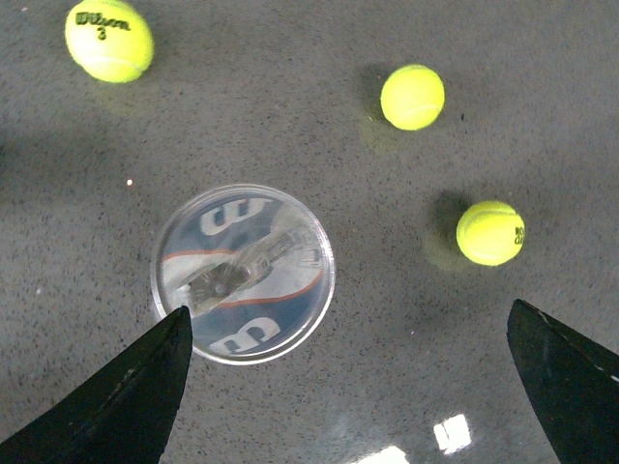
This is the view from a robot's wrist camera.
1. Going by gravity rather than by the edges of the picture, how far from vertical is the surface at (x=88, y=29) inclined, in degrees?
64
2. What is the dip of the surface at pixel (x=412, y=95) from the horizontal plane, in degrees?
30
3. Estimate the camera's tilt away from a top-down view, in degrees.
20
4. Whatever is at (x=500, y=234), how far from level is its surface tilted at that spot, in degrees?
19
